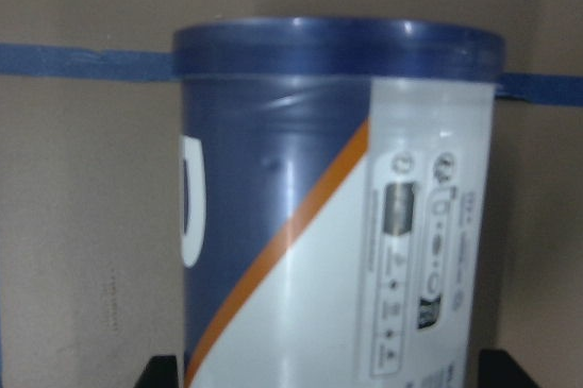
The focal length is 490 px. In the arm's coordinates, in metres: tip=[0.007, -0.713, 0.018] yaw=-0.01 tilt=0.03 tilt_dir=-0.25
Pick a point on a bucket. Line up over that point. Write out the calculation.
Bucket: pixel (336, 132)
Going straight down, the gripper lands at: (320, 343)
Error right in the image ≈ -0.003 m
Error up in the image ≈ 0.075 m
Image right, in the arm's axes = (cos(yaw), sin(yaw)) = (cos(-0.01), sin(-0.01)) = (1.000, -0.010)
Image up, in the arm's axes = (-sin(yaw), cos(yaw)) = (0.010, 1.000)
Move = error right * image right + error up * image up = -0.003 * (1.000, -0.010) + 0.075 * (0.010, 1.000) = (-0.002, 0.075) m
New position = tip + move = (0.007, -0.713) + (-0.002, 0.075) = (0.005, -0.638) m
Length of the move = sqrt((-0.002)^2 + 0.075^2) = 0.075 m
Lined up already (within 0.02 m)? 0.075 >= 0.02, so no
